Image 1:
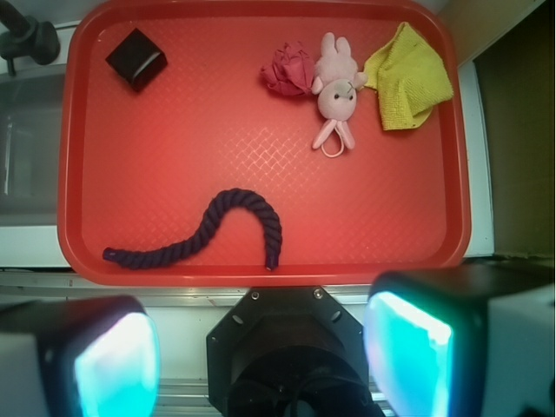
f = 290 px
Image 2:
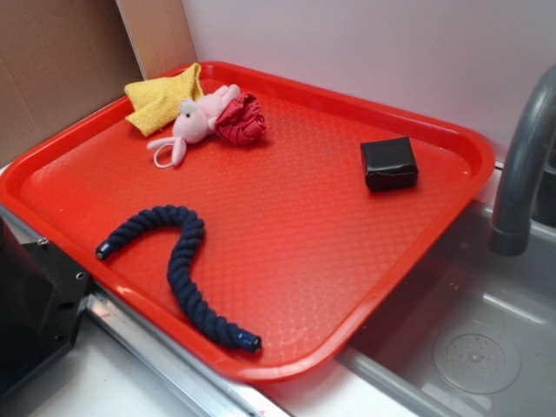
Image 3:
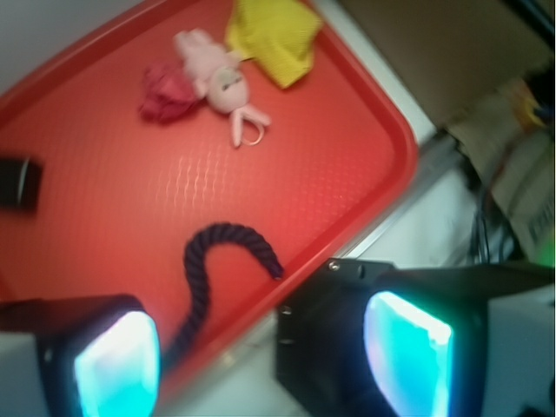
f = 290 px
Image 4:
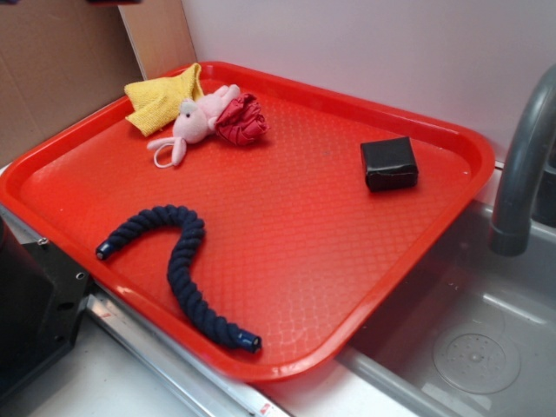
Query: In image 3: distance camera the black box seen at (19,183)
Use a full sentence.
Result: The z-distance from the camera to the black box seen at (19,183) is 8.5 inches.
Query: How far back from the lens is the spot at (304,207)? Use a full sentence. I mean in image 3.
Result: The estimated depth of the spot at (304,207) from the camera is 10.7 inches.
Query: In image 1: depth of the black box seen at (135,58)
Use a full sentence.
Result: Seen from the camera, the black box seen at (135,58) lies at a depth of 10.4 inches.
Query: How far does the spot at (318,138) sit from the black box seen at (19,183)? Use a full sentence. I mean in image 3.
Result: Going straight from the black box seen at (19,183) to the spot at (318,138) covers 10.3 inches.
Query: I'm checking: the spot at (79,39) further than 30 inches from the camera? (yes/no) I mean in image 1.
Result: no
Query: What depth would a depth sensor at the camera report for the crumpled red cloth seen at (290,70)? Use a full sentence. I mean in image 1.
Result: Along the camera's viewing axis, the crumpled red cloth seen at (290,70) is 9.9 inches out.
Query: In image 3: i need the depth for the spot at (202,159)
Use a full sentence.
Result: Along the camera's viewing axis, the spot at (202,159) is 10.3 inches out.
